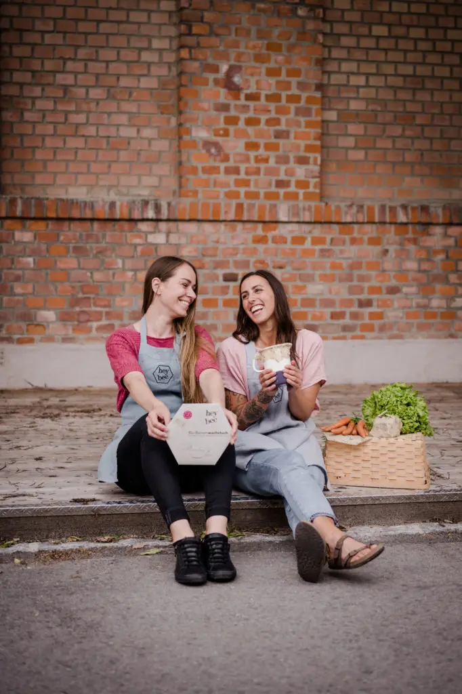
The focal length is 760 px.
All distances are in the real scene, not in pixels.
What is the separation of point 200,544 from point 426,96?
5820 millimetres

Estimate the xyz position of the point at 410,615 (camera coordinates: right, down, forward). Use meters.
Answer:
(0.60, 0.90, 2.57)

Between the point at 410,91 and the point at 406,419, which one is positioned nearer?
the point at 406,419

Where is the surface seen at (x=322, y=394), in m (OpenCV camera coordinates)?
(0.81, 0.41, 6.71)

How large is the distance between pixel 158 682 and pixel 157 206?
17.1 ft

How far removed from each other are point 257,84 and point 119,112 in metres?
1.28

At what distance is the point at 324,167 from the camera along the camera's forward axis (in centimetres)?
727

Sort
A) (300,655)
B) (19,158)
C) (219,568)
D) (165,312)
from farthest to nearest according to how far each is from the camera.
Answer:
(19,158), (165,312), (219,568), (300,655)

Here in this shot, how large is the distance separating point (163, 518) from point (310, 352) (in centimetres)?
102

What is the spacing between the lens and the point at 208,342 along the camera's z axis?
141 inches

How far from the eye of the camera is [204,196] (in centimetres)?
690

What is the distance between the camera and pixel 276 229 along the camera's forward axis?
23.1 ft

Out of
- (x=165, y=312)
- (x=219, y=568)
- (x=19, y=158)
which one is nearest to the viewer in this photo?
(x=219, y=568)

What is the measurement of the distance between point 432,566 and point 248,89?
499 cm

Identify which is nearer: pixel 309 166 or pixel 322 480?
pixel 322 480

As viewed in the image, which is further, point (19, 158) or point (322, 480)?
point (19, 158)

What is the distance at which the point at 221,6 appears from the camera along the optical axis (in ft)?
22.1

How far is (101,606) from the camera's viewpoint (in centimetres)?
265

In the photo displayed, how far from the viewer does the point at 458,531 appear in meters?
3.46

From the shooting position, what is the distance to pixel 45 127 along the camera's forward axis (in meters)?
6.87

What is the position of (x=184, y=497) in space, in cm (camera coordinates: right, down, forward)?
(-21, 69, 348)

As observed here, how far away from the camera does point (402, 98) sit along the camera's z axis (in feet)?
24.1

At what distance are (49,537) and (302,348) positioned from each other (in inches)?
55.5
